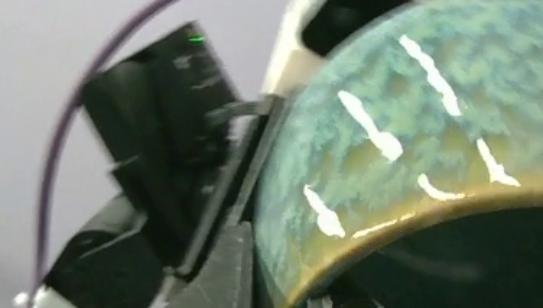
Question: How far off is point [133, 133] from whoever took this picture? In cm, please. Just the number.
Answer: 31.2

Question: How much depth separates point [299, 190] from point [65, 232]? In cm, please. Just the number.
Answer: 58.7

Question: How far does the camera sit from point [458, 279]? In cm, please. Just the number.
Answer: 15.8

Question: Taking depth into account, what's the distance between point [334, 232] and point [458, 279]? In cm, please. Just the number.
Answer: 7.5

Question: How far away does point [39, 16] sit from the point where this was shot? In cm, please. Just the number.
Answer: 66.5

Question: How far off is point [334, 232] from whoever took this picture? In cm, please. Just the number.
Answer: 9.7

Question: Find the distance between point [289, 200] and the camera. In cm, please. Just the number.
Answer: 11.0

